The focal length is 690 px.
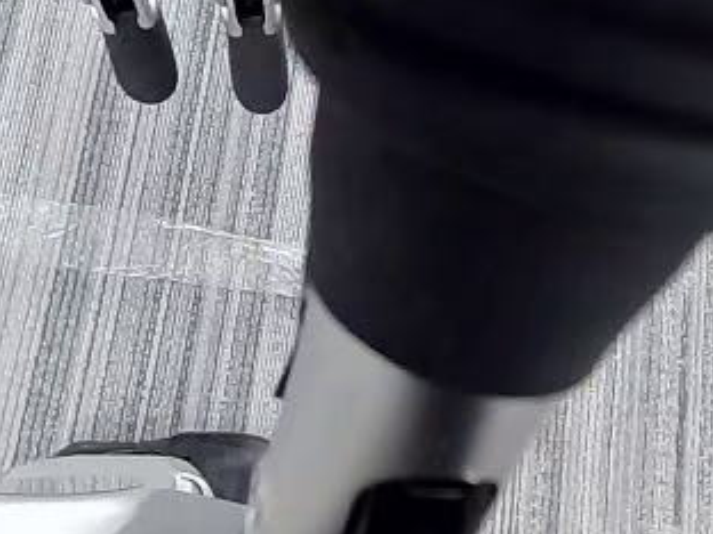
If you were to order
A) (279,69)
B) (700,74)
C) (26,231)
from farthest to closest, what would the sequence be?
1. (26,231)
2. (279,69)
3. (700,74)

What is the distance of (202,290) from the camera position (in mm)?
578

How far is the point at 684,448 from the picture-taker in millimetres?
694

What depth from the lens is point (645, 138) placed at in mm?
47

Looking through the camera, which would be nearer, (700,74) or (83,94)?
(700,74)

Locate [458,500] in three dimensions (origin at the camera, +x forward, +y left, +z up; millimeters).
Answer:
(72, -10, -24)

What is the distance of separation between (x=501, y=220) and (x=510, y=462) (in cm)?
3.0

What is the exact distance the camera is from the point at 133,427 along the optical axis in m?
0.552

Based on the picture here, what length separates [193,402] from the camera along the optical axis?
0.566m

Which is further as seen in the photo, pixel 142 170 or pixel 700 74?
pixel 142 170

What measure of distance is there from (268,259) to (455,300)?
546mm

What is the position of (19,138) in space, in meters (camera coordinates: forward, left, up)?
(0.550, 0.274, 0.106)

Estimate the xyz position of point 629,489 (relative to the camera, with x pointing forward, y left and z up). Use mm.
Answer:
(673, -257, -208)

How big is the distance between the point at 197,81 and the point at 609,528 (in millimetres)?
554

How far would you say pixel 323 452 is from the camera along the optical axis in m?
0.071

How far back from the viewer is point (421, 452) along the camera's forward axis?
0.067m

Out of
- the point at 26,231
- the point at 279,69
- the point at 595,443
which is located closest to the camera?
the point at 279,69

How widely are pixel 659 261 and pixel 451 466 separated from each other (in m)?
0.028

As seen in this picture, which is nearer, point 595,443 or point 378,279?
point 378,279

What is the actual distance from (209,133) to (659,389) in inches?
19.51

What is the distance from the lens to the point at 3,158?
54.5 centimetres

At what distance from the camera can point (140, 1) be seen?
147 mm

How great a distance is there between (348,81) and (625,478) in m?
0.704
